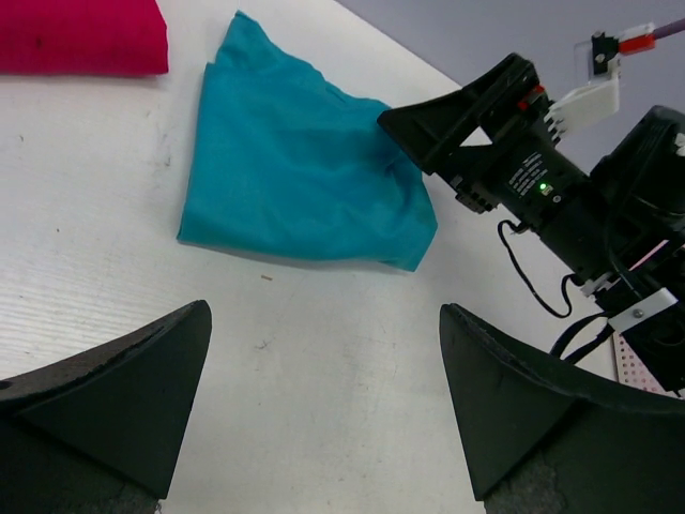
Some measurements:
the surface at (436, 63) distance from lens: 0.565 m
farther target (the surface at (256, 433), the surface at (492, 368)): the surface at (256, 433)
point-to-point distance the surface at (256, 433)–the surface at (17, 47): 0.319 m
